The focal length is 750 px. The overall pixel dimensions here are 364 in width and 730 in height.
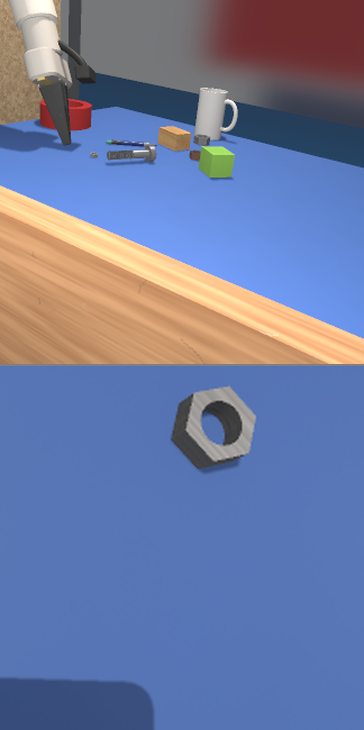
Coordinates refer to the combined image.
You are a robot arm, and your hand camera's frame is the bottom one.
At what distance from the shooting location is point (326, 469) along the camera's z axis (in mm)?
152

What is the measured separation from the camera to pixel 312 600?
5.76 inches

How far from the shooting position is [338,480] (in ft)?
0.500

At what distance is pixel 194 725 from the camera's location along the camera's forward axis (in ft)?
0.436

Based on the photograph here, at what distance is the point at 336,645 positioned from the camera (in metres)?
0.147

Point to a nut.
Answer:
(229, 419)

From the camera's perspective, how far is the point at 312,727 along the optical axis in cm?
14.3

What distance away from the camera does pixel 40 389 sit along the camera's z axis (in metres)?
0.129

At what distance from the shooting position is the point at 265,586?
14.2cm

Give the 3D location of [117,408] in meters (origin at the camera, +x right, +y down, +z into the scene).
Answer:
(-0.012, -0.025, 0.134)

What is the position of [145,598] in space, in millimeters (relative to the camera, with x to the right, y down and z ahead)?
(-6, 9, 132)
